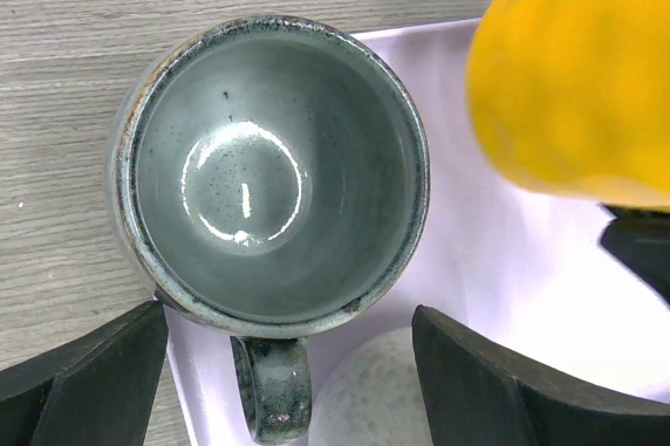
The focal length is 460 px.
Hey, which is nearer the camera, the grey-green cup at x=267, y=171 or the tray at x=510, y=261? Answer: grey-green cup
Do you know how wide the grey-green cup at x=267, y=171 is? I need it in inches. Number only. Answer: 3.3
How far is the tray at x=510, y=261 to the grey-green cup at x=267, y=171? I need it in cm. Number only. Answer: 14.2
